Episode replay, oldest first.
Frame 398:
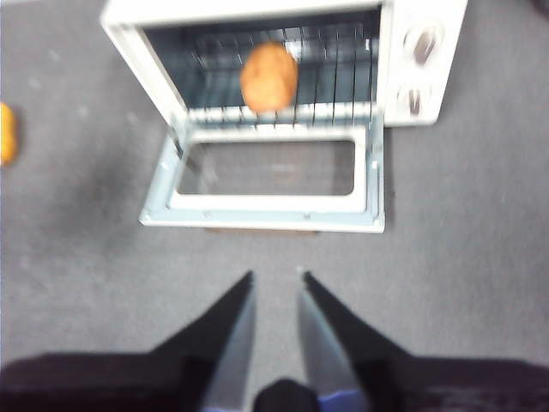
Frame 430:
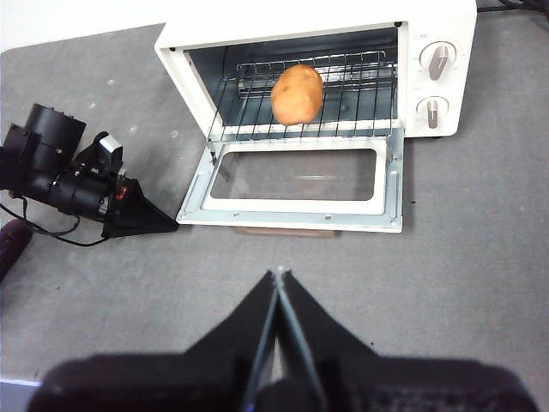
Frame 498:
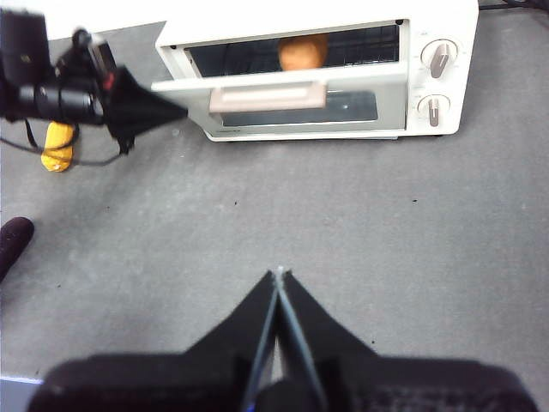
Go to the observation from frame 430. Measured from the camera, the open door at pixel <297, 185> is 565 mm away.
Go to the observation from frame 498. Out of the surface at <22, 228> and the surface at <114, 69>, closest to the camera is the surface at <114, 69>.
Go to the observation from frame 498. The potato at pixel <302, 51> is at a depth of 471 mm.
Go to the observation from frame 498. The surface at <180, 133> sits 678 mm from the camera.
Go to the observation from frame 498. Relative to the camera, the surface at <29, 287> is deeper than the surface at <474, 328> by 160 mm.
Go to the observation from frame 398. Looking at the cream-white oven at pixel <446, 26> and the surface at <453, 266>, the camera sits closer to the cream-white oven at pixel <446, 26>.
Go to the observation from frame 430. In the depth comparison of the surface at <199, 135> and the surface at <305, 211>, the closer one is the surface at <305, 211>.
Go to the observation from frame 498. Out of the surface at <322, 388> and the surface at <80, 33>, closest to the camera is the surface at <322, 388>.
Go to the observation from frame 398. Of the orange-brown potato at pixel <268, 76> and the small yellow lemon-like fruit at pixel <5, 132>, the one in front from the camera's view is the orange-brown potato.
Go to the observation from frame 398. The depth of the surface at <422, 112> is 475 mm.
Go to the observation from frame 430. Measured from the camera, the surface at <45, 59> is 936 mm away.
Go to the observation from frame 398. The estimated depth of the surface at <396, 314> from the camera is 418 mm.
